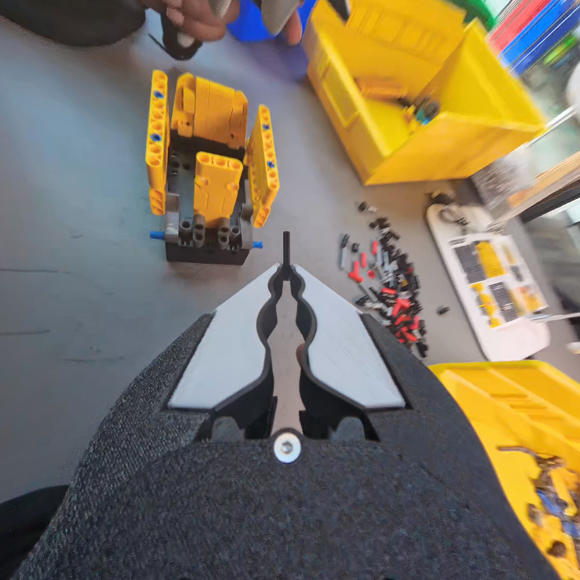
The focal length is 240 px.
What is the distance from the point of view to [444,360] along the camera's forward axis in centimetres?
26.1

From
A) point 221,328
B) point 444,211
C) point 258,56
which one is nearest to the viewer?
point 221,328

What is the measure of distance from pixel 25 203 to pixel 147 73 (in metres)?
0.168

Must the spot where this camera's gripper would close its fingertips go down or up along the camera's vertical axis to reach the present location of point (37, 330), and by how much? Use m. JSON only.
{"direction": "down", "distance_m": 0.037}

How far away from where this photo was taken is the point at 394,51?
1.185 feet

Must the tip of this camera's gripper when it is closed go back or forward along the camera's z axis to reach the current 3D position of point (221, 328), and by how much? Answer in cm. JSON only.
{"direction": "back", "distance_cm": 6.5}

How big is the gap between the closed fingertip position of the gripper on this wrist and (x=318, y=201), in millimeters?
141

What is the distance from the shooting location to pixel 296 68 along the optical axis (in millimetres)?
330

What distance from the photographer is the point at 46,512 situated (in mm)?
106

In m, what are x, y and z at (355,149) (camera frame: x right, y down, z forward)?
(0.079, -0.168, 0.292)

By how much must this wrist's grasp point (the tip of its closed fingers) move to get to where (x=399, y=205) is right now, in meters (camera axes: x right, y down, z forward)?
(0.145, -0.097, 0.169)

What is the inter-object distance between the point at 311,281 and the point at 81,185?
0.602 feet

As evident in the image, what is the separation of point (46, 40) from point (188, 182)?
0.174 metres

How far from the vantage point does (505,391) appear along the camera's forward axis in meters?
0.183

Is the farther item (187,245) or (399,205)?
(399,205)

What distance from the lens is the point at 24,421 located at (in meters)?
0.124

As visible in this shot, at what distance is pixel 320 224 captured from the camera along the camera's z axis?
0.254 m

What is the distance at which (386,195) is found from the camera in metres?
0.317

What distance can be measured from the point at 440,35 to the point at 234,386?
567 mm

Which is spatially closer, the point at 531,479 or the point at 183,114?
the point at 183,114

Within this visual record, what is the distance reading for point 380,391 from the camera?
0.220 feet

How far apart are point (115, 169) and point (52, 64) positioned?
4.13 inches

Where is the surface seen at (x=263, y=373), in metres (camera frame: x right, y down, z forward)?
(-0.008, 0.025, 0.072)

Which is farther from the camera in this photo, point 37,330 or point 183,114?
point 183,114

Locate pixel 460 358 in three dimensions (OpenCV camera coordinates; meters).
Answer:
(0.190, 0.077, 0.272)

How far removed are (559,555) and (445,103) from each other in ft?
1.977

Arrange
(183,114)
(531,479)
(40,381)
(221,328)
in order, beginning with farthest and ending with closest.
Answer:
(531,479), (183,114), (40,381), (221,328)
